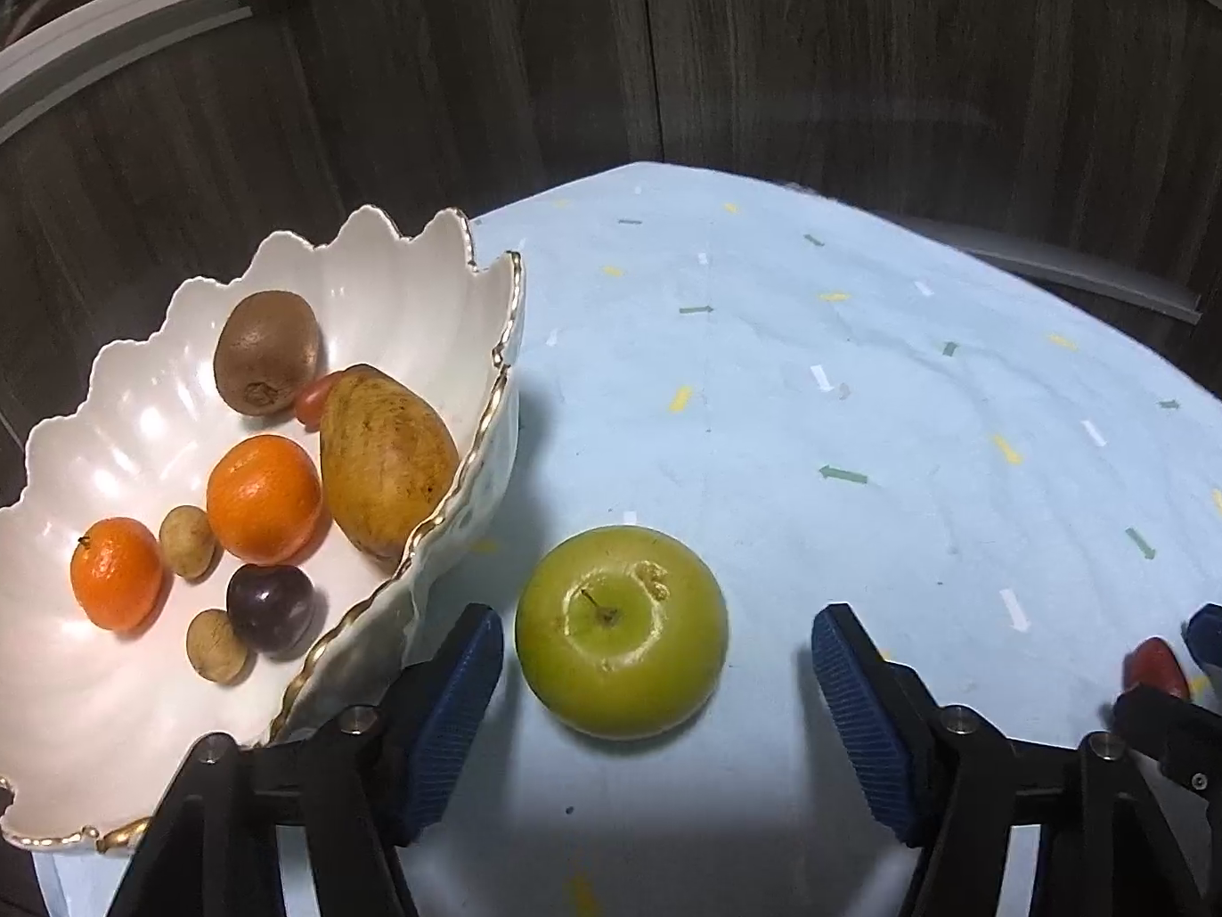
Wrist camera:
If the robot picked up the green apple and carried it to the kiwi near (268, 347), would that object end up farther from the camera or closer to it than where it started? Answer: farther
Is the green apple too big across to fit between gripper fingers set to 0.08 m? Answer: No.
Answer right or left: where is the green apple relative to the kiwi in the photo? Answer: right
